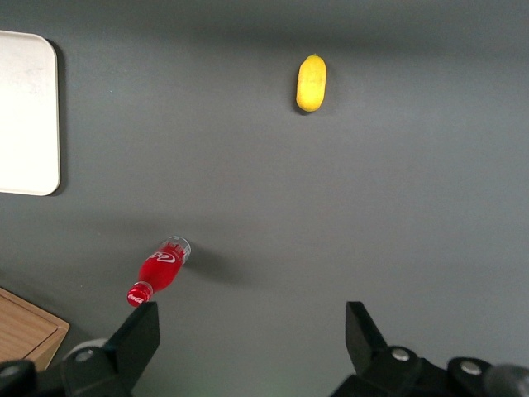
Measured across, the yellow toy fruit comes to 4.4 cm.
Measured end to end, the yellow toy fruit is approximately 8.9 cm.
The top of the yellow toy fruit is 5.1 cm above the table.
